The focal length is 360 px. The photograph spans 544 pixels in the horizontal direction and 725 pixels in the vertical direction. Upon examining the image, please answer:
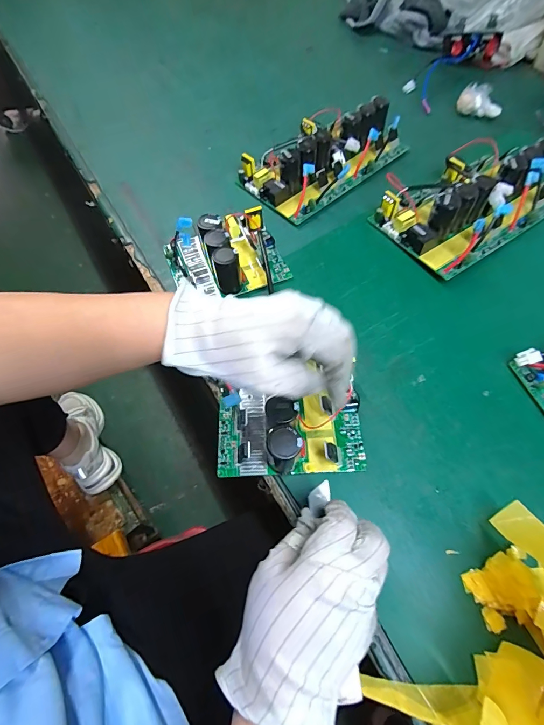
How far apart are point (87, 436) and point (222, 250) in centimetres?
56.4

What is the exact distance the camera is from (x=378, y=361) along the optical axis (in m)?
0.390

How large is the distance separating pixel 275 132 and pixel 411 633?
69.3 centimetres

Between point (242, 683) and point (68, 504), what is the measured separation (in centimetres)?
77.2

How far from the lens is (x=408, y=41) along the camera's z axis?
742 millimetres

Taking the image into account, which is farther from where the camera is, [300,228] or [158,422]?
[158,422]

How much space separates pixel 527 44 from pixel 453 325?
645mm

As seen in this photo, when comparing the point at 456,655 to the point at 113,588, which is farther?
the point at 113,588

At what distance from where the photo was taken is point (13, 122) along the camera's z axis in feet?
6.714

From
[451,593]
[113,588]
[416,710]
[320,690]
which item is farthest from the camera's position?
[113,588]

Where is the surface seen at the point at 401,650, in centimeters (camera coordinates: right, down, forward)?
(9.7, 21.6, 26.9)

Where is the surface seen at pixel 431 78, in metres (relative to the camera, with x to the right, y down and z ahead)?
(0.290, -0.519, 0.656)

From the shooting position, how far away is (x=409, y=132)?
0.584 meters

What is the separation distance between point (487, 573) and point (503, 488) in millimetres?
75

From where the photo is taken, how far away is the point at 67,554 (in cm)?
41.3

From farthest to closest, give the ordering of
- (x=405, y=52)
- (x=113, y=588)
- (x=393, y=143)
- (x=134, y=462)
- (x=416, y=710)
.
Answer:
(x=134, y=462) > (x=405, y=52) > (x=393, y=143) > (x=113, y=588) > (x=416, y=710)

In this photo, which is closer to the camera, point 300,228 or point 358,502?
point 358,502

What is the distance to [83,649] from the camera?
29.5 centimetres

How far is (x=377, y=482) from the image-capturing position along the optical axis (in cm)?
32.8

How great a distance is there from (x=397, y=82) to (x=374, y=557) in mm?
804

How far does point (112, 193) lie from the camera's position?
0.558 metres

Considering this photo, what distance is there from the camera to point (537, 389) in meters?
0.360

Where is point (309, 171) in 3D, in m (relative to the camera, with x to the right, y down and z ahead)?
(0.050, -0.255, 0.480)
